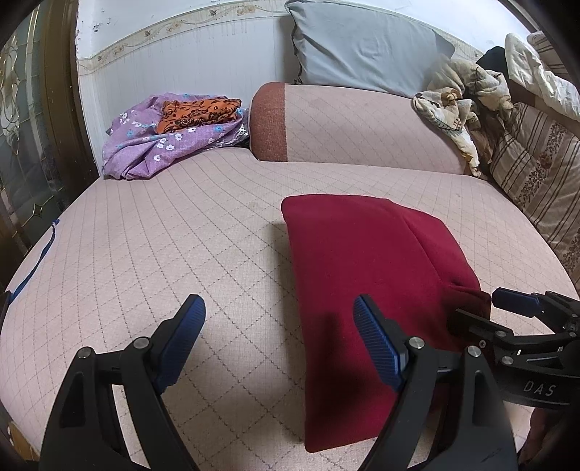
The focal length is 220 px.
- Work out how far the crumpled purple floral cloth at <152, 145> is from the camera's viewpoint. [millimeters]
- about 490 mm
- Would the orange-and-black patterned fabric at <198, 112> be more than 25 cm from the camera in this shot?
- yes
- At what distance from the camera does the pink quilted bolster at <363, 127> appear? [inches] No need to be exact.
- about 20 in
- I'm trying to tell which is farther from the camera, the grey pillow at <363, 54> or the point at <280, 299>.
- the grey pillow at <363, 54>
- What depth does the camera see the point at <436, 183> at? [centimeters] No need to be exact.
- about 46 cm
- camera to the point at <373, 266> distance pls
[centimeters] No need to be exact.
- about 17 cm
